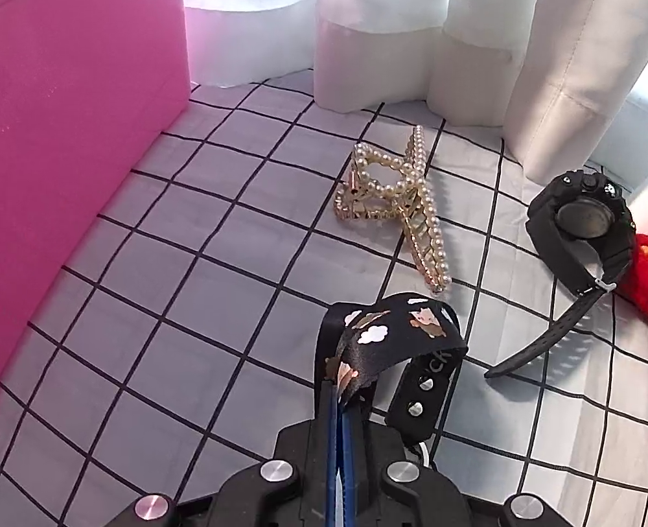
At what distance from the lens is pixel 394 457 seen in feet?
0.27

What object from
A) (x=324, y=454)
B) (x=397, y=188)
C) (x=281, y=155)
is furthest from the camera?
(x=281, y=155)

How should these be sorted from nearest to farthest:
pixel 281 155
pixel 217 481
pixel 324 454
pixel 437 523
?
pixel 437 523 → pixel 324 454 → pixel 217 481 → pixel 281 155

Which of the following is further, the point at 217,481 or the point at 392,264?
the point at 392,264

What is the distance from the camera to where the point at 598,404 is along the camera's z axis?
0.16 m

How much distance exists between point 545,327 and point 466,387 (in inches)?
2.33

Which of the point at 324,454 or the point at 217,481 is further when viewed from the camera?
the point at 217,481

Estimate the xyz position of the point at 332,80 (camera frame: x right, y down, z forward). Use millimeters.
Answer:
(5, -123, 248)

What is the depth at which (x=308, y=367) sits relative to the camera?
171 millimetres

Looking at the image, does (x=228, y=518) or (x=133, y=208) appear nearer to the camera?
(x=228, y=518)

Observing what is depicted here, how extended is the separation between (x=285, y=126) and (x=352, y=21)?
0.274 ft

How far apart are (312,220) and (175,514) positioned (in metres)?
0.17

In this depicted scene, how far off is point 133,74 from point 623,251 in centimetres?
29.4

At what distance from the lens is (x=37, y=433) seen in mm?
144

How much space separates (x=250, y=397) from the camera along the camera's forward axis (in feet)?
0.54

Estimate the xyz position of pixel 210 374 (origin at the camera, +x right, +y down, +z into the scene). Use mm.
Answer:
(-51, 49, 167)

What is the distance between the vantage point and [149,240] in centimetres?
20.3

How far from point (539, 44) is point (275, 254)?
0.653 ft

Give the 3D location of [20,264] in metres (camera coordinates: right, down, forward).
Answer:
(-0.149, -0.002, 0.154)

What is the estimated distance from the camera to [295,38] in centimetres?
26.5

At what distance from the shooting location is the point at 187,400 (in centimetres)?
16.0

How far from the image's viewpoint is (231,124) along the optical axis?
0.832 feet

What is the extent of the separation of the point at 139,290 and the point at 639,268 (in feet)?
0.91
